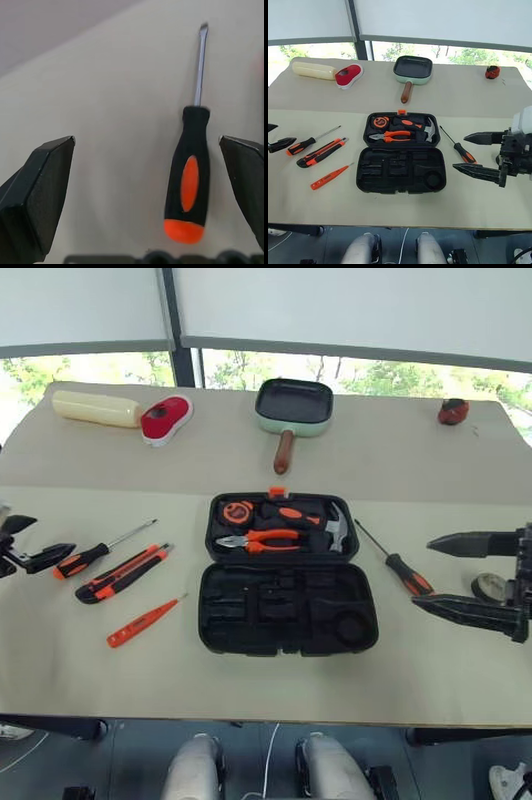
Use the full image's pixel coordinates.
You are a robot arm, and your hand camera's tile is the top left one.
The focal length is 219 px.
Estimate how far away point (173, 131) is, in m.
0.152
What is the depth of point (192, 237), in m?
0.115
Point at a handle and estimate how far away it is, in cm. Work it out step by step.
Location: (188, 175)
Edge pixels: (182, 242), (197, 107)
Apparent span = sqrt((197 - 182)^2 + (242 - 107)^2) = 136 px
True span: about 8.3 cm
Distance = focal length * true span / apparent span = 219 * 8.3 / 136 = 13.4 cm
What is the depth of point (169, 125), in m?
0.154
